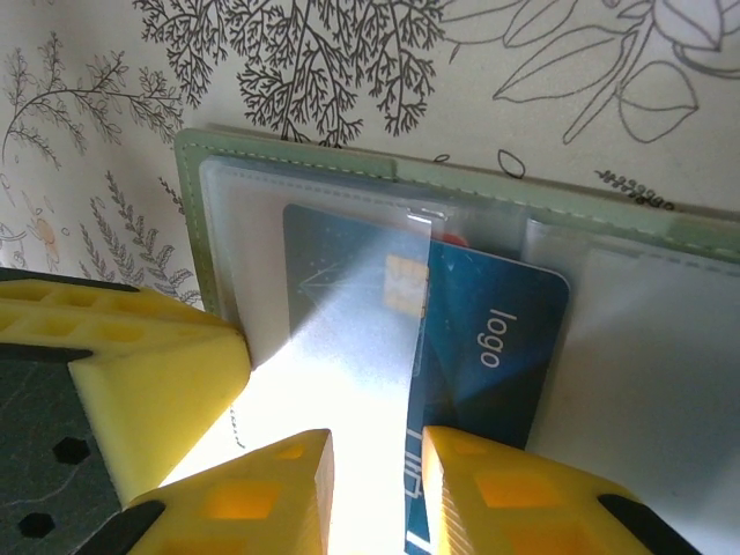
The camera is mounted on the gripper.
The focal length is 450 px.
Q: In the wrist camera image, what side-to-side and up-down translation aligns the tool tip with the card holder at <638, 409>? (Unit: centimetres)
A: right by 4.0 cm / up by 2.3 cm
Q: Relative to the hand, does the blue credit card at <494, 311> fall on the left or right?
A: right
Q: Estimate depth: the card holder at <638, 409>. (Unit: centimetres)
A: around 7.0 cm
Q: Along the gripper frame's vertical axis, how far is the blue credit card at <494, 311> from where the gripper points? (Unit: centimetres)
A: up by 3.6 cm
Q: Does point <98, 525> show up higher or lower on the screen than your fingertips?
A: lower
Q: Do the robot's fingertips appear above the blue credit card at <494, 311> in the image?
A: no
